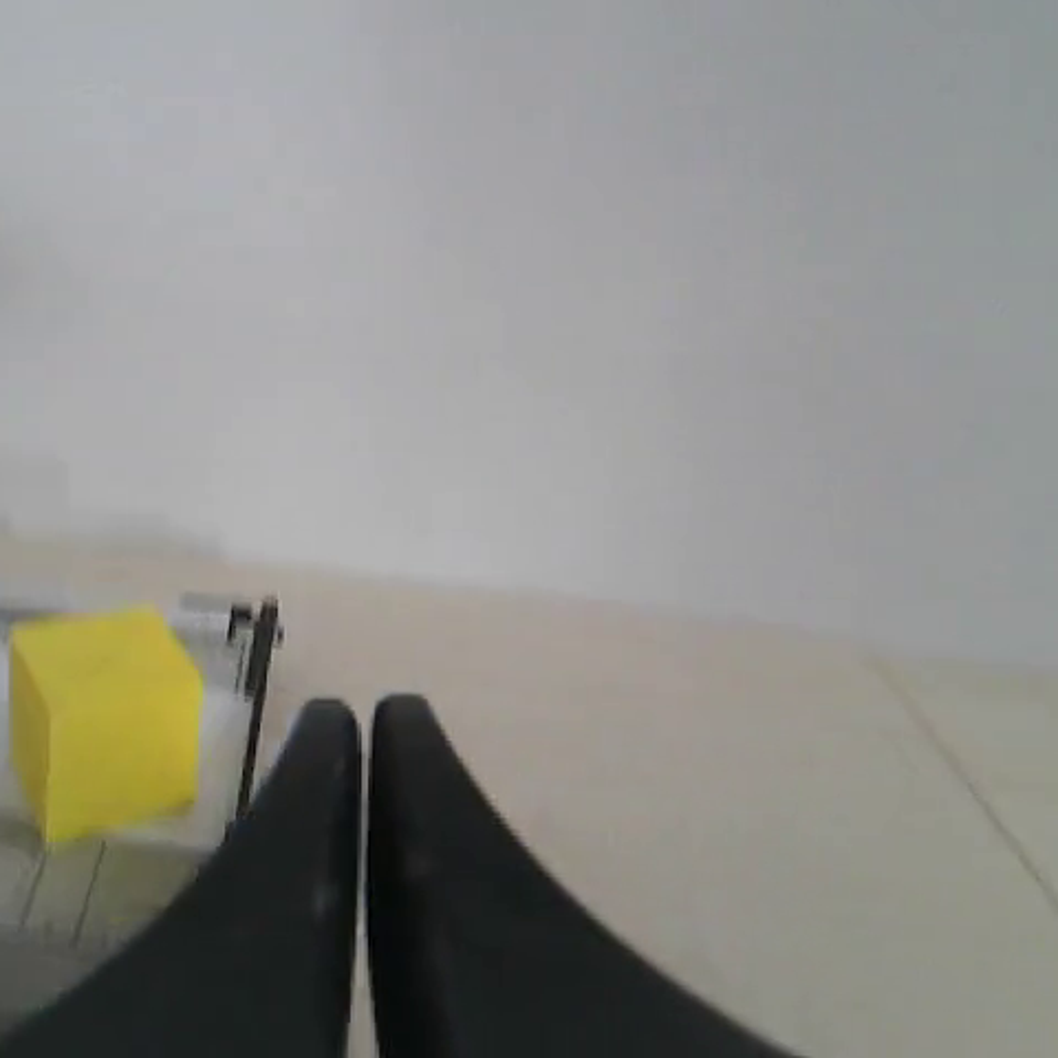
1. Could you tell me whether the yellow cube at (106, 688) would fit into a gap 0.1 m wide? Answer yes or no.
yes
